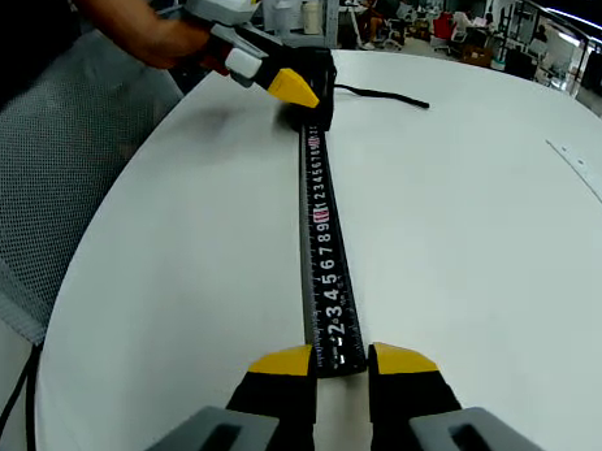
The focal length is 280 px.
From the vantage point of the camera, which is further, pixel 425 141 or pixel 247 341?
pixel 425 141

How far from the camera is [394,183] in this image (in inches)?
8.50

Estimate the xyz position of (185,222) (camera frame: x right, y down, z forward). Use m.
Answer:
(-0.089, -0.001, 0.198)

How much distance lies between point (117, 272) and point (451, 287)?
0.230 metres

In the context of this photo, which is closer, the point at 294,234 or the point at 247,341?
the point at 247,341

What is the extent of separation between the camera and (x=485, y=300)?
0.451 ft

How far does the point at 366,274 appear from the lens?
16.0cm

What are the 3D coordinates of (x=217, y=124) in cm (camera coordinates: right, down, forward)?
(-10.5, -12.1, 31.0)

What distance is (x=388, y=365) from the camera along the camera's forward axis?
0.084 meters

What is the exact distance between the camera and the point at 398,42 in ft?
11.605

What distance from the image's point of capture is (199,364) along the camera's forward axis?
5.02 inches

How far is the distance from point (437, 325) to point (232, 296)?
119mm

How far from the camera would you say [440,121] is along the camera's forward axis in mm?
298

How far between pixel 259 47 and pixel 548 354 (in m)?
0.390

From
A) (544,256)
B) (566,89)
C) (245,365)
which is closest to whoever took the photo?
(245,365)

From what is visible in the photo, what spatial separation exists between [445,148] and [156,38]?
1.069 feet

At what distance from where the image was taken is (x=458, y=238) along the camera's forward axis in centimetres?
17.3
